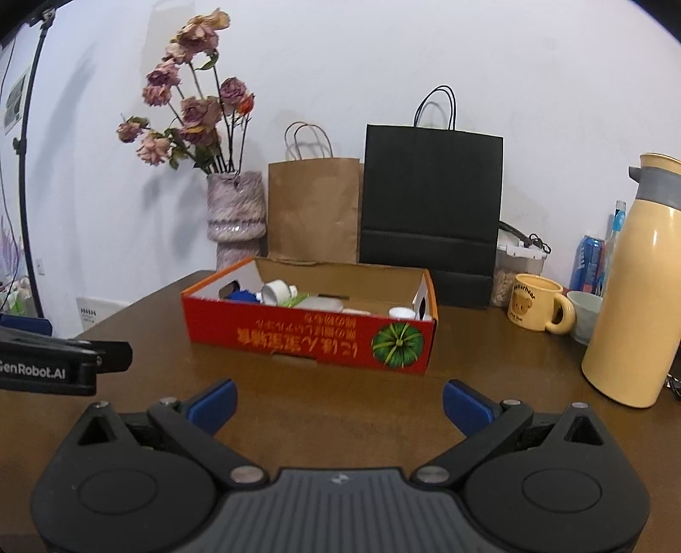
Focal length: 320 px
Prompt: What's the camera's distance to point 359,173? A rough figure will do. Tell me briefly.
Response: Roughly 60 centimetres.

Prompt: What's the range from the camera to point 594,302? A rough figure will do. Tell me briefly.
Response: Point 594,302 sits about 46 centimetres away.

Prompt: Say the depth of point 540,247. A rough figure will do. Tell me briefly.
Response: It's 53 centimetres away.

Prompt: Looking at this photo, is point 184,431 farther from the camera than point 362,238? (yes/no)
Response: no

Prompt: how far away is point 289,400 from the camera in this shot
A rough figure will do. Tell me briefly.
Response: Maybe 31 centimetres.

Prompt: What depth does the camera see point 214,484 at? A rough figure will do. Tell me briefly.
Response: That's 5 centimetres.

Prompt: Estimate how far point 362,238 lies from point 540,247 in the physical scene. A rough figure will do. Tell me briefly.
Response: approx 35 centimetres

